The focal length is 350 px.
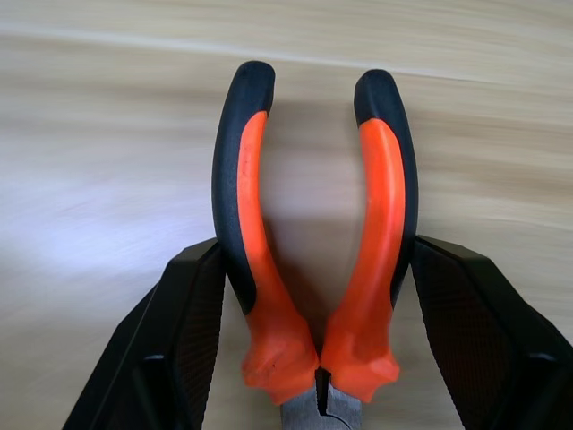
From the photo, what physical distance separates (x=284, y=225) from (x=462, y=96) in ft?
0.263

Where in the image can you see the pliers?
(382, 215)

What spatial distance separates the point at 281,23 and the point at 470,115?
77 millimetres

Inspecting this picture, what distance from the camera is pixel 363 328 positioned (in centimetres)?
8.7

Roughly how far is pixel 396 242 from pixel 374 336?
0.079 feet

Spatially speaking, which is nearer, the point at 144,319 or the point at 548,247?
the point at 144,319

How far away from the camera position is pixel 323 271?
0.365ft

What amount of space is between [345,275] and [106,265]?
77 mm

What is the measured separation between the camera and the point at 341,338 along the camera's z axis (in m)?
0.088

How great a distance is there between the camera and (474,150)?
12.1 cm

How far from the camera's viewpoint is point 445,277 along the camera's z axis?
0.261ft

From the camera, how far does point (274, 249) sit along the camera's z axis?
11.2cm

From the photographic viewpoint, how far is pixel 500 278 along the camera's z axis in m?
0.070

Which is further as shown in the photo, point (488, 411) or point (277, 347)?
point (277, 347)

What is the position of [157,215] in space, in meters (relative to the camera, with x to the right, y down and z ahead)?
(-0.041, 0.000, 0.115)

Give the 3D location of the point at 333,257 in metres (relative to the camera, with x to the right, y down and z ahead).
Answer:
(0.016, 0.014, 0.112)

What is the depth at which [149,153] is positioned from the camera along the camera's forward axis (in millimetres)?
119

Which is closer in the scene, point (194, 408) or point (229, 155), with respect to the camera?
point (194, 408)
